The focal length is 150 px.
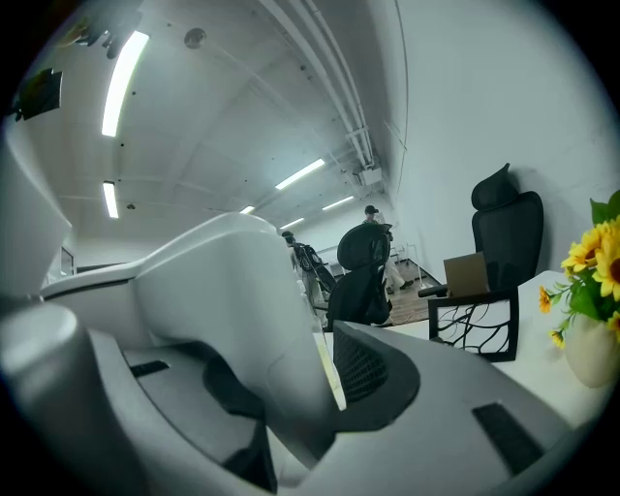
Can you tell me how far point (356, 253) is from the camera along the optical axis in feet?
1.716

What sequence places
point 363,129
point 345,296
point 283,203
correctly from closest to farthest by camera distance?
point 345,296
point 363,129
point 283,203

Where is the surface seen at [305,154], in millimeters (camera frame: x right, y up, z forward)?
(-163, 2390, 3357)

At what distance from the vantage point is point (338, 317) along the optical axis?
499 millimetres

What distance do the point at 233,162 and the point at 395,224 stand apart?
5.715m

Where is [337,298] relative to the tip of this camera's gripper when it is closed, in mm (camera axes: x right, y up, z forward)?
(95, -121, 377)

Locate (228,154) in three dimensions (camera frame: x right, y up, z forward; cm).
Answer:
(-186.0, 208.1, 266.1)

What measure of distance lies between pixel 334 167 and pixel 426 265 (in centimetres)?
355.9

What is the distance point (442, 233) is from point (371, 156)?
2209 mm

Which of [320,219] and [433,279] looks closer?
[433,279]

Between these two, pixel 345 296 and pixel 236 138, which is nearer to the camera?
pixel 345 296

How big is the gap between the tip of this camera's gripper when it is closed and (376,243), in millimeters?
517

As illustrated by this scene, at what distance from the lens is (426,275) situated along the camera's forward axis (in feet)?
8.898

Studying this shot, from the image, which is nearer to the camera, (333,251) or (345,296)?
(345,296)

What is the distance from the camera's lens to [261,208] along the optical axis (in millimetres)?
5204

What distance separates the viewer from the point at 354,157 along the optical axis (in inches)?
140.93

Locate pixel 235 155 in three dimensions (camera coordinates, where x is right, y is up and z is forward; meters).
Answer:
(-1.718, 2.096, 2.763)

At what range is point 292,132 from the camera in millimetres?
2599

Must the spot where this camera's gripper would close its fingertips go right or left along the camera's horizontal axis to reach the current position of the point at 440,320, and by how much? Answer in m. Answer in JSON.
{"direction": "right", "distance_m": 0.230}

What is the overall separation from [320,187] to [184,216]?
461.9cm

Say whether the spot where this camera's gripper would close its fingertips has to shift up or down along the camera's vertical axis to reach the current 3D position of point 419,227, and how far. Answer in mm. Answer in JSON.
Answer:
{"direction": "up", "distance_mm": 465}

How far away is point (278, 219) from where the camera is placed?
19.452 ft

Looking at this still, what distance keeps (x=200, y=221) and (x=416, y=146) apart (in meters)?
5.698

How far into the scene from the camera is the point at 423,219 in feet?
6.834

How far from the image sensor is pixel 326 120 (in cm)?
240.9

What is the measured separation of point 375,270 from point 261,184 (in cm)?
447.0

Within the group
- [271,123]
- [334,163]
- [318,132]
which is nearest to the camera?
[271,123]
